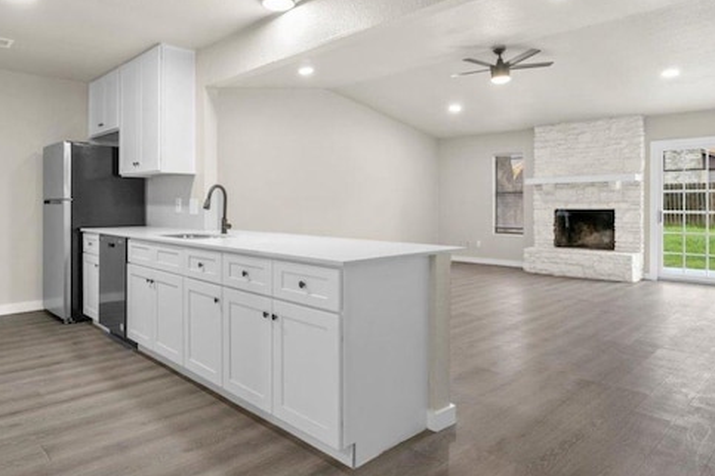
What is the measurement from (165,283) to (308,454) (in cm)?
150

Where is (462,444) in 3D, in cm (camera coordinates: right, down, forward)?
(48, 94, 229)

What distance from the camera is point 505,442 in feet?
7.61

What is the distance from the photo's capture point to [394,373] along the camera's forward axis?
2186 millimetres

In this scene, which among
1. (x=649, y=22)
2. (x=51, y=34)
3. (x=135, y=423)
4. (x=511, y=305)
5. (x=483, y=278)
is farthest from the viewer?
(x=483, y=278)

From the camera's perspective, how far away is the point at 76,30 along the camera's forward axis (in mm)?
3471

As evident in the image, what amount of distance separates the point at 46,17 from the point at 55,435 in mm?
2740

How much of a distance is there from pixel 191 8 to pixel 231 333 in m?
2.13

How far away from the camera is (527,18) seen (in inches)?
157

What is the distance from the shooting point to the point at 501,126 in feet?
27.4

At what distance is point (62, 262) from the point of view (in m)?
4.22

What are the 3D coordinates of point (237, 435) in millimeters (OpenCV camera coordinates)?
(-566, 928, 2298)

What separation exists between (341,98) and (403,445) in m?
5.85

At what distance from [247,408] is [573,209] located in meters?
6.78

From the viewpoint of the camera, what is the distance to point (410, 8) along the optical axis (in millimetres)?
2452

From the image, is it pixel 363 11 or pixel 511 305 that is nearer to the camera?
pixel 363 11

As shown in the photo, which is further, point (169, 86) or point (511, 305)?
point (511, 305)

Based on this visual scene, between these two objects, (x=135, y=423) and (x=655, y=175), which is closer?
(x=135, y=423)

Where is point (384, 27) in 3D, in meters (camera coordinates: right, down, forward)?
(0.14, -1.15, 2.65)

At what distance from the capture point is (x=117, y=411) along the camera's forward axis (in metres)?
2.52

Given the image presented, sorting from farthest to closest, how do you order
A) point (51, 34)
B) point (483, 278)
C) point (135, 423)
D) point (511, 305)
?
point (483, 278) → point (511, 305) → point (51, 34) → point (135, 423)

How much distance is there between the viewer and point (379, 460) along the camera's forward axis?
2.11 metres

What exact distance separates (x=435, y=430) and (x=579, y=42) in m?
4.37
